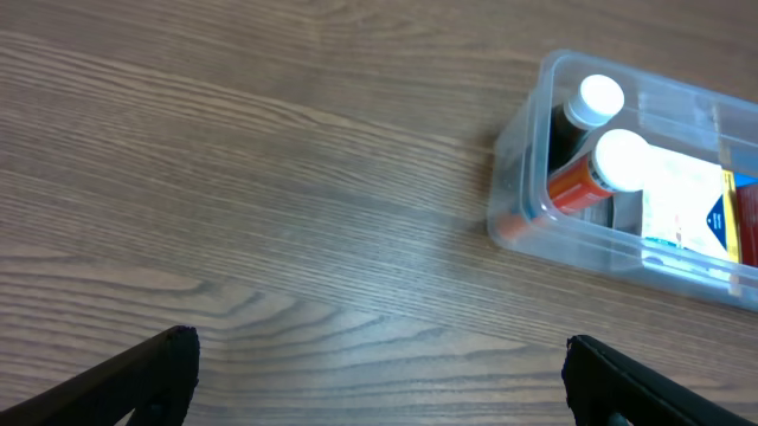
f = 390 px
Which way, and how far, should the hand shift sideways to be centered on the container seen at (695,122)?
9.8 inches right

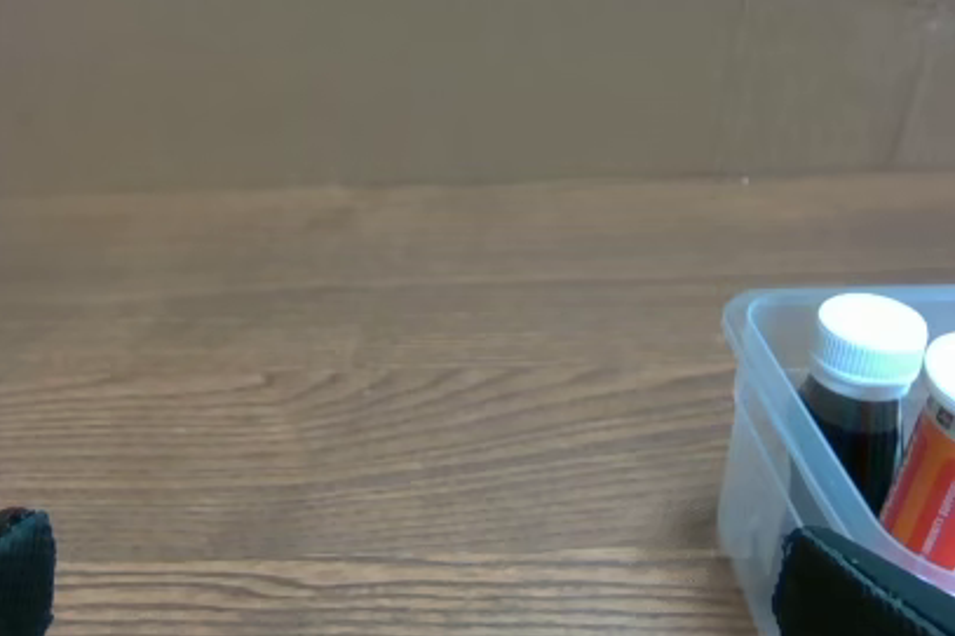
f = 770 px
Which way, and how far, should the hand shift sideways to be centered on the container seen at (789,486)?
4.5 inches right

